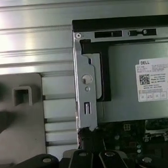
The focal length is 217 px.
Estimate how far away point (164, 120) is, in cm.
35.1
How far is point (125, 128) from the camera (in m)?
0.346
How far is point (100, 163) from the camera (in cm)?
11.2
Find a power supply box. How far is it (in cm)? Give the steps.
Location: (159, 91)
Opposite edges: (157, 41), (163, 116)
Span in pixels = sqrt((163 - 157)^2 + (116 - 41)^2) = 75 px
Real span ≈ 7.5 cm
Depth = focal length * real span / span in pixels = 217 * 7.5 / 75 = 21.7 cm
